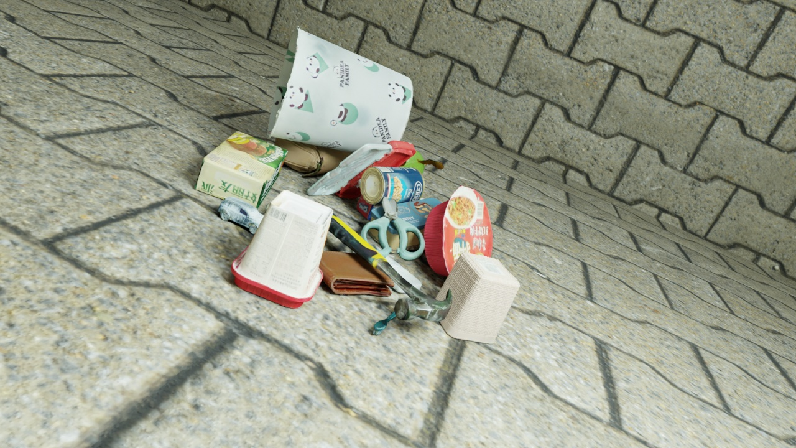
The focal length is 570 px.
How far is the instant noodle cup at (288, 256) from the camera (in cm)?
77.8
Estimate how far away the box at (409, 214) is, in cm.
111.5
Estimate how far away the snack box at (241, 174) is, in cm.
108.2
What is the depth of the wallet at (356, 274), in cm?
89.2
